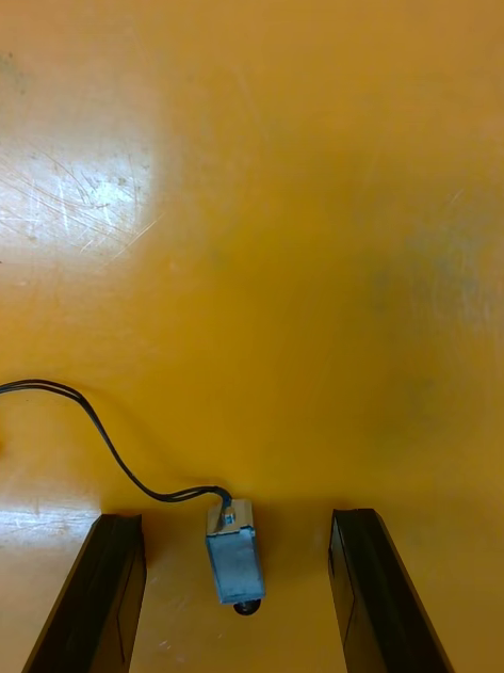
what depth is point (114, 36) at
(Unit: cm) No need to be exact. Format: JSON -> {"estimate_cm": 8}
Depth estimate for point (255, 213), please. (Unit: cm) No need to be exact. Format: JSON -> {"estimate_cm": 9}
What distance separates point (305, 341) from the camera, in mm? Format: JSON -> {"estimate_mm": 94}
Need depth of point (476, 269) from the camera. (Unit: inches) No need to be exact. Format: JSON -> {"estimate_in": 4}
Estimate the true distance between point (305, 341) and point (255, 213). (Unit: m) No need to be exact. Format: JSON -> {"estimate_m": 0.03}
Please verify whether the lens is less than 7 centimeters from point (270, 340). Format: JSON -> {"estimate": false}
